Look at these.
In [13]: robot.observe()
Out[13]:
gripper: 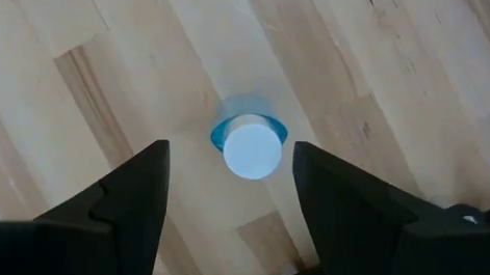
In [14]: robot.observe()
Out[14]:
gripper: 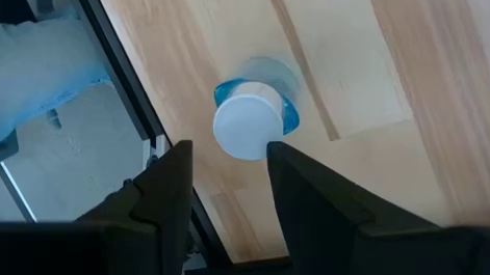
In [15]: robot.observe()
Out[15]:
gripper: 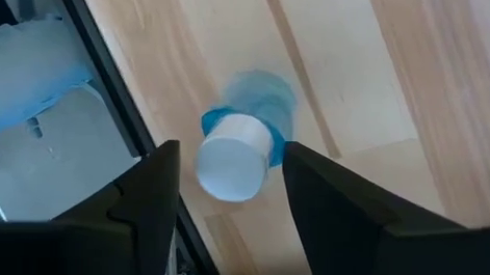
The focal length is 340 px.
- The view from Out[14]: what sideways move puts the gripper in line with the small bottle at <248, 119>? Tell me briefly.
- 0.7cm right or so.
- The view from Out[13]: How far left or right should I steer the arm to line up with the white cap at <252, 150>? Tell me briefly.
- Roughly 1.0cm right.
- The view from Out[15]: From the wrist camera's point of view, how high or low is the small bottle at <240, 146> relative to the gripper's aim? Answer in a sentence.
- Jog 0.5cm up.
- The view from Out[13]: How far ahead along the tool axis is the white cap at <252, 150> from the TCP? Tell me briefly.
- The white cap at <252, 150>: 2.0cm.
